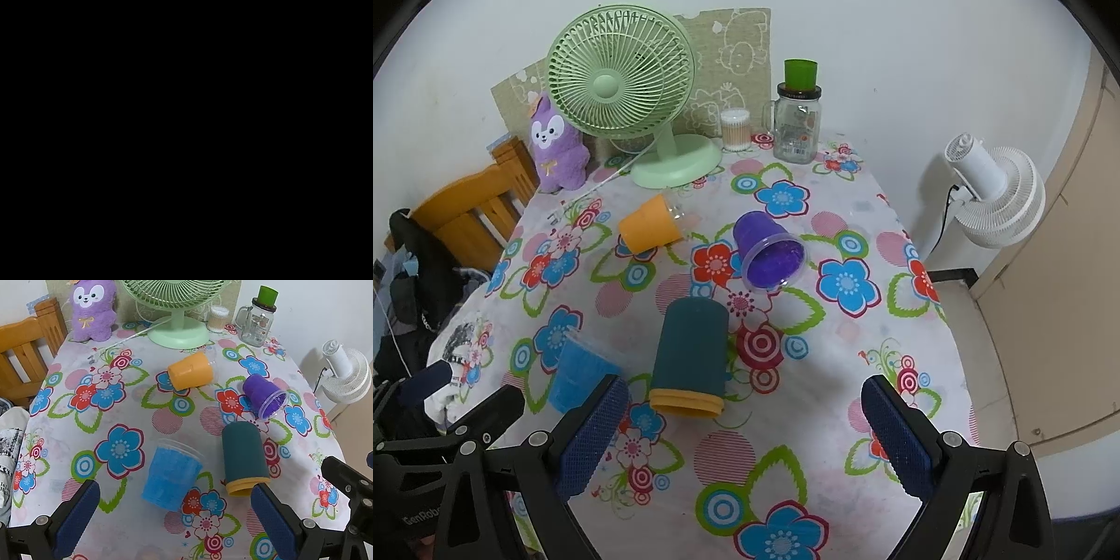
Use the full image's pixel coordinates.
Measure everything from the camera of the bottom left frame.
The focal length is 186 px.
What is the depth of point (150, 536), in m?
0.230
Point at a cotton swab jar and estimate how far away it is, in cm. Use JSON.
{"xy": [218, 318], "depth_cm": 46.9}
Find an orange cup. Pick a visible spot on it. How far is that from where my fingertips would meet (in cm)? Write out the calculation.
Where the fingertips would meet: at (173, 476), depth ≈ 13.1 cm
Orange cup: at (192, 372), depth ≈ 33.0 cm
Forward = object depth - fingertip depth = 33.0 - 13.1 = 19.9 cm
Right of the fingertips ≈ 3.4 cm
Down from the fingertips ≈ -13.8 cm
Distance = √(forward² + right² + down²) = √(19.9² + 3.4² + (-13.8)²) = 24.5 cm
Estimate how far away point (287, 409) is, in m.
0.366
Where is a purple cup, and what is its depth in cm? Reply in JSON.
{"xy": [263, 396], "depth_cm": 30.6}
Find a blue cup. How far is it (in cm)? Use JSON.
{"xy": [172, 475], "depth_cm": 22.1}
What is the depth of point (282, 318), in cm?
53.3
